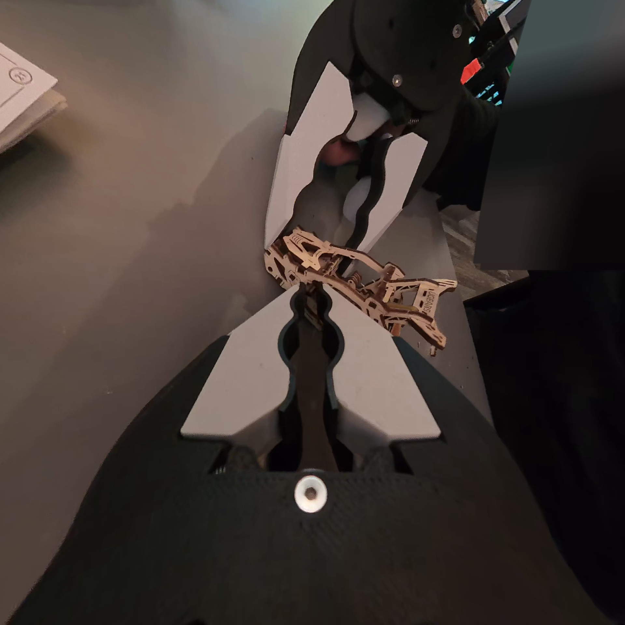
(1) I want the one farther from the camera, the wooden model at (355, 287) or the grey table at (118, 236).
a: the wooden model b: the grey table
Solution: a: the wooden model
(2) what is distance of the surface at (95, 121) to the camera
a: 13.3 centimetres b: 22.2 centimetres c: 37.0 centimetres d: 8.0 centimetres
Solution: a: 13.3 centimetres
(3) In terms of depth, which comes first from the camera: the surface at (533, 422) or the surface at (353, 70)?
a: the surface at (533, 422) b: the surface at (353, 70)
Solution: b: the surface at (353, 70)
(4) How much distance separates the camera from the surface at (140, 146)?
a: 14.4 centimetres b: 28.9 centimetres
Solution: a: 14.4 centimetres
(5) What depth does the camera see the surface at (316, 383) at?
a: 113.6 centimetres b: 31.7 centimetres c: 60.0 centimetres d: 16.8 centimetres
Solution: d: 16.8 centimetres
